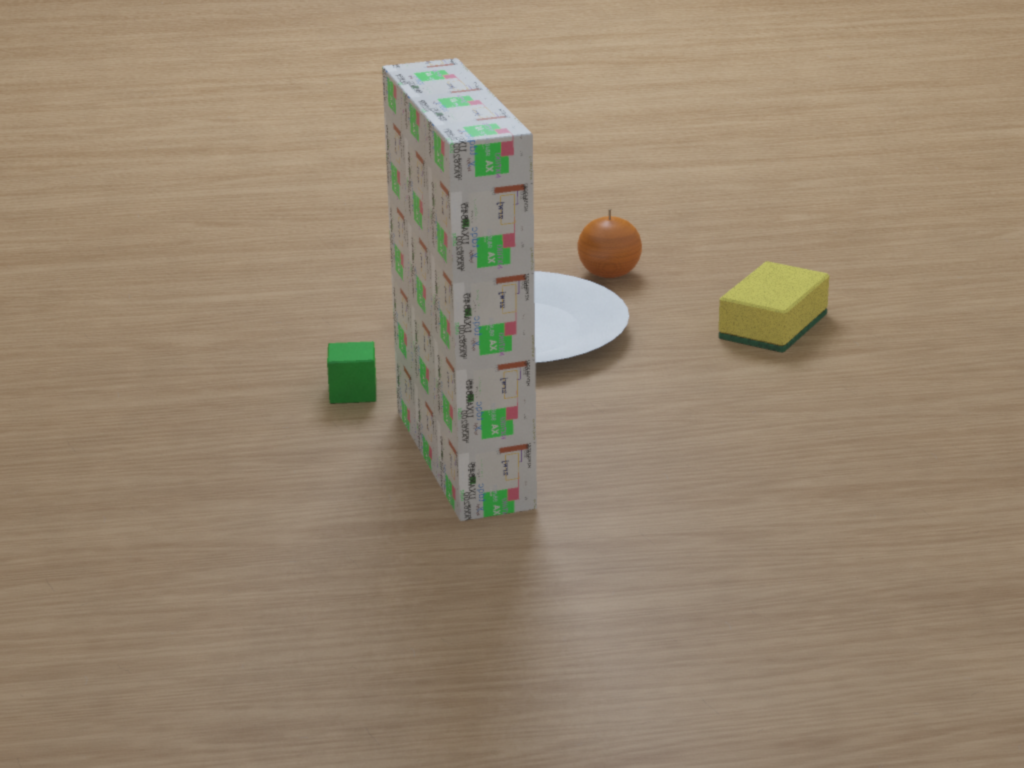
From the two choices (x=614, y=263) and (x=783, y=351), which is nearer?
(x=783, y=351)

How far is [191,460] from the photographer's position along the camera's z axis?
1571mm

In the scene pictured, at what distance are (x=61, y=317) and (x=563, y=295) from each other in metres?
0.464

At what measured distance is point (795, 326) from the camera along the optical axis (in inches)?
68.66

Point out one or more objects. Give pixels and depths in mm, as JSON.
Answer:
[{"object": "box", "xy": [463, 283], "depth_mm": 1394}]

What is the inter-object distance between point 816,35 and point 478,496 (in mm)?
1351

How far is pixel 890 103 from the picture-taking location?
2.364 meters

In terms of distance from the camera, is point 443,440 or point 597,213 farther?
point 597,213

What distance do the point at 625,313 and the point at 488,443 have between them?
1.177 ft

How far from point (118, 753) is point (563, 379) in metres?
0.598

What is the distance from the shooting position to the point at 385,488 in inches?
60.01

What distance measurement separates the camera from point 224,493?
4.990 ft

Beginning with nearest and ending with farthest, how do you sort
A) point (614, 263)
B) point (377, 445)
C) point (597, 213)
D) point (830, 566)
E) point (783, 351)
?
point (830, 566)
point (377, 445)
point (783, 351)
point (614, 263)
point (597, 213)

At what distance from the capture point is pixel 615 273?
1873mm

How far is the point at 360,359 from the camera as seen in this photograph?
5.391ft

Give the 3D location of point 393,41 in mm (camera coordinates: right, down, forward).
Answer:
(-158, -456, 2635)

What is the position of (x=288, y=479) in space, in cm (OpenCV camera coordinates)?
(-17.4, 7.4, 154.0)

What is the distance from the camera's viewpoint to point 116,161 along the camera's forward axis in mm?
2218
